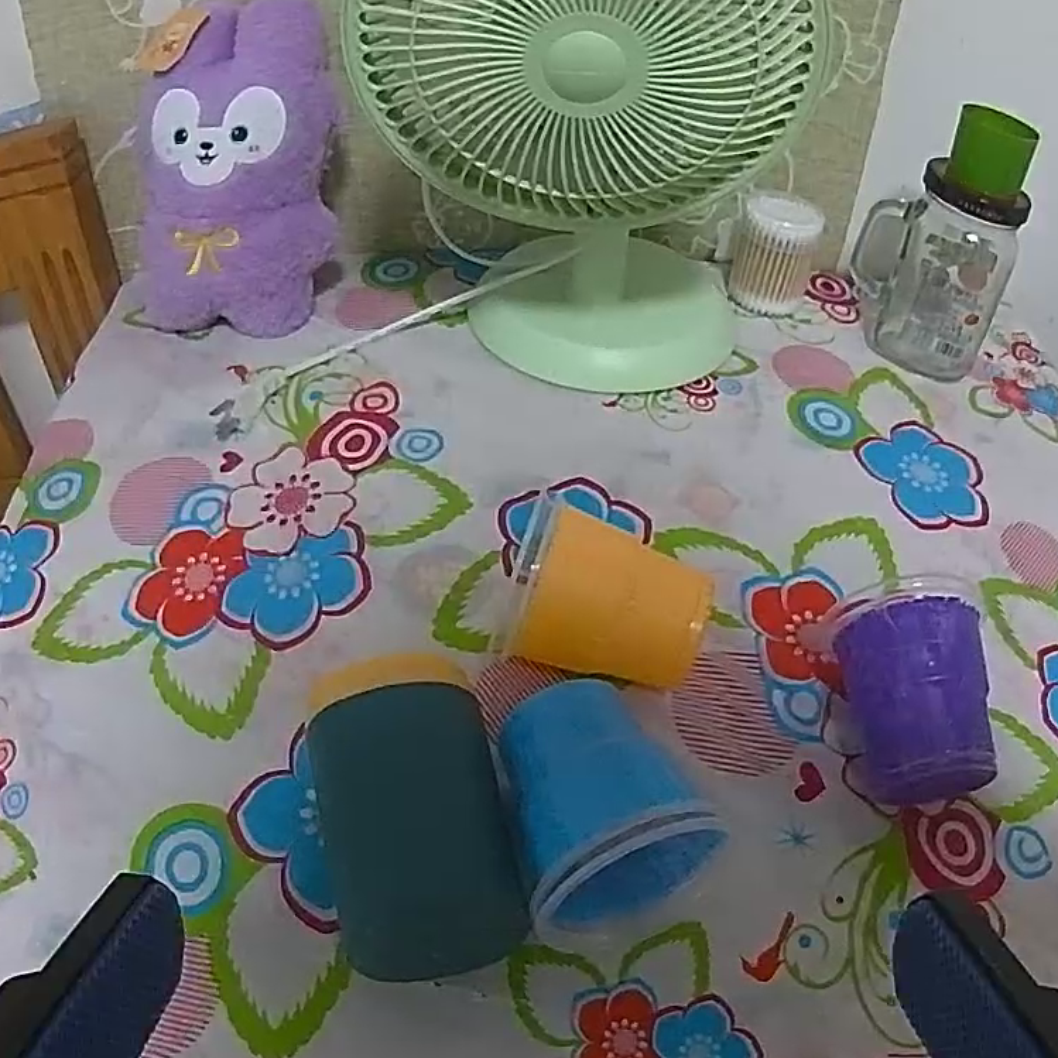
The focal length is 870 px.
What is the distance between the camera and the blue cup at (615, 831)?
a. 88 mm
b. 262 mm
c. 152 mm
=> b
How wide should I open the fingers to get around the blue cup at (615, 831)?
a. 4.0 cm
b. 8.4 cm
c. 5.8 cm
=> c
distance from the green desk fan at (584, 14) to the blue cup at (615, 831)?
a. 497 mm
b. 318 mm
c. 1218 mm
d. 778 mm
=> b
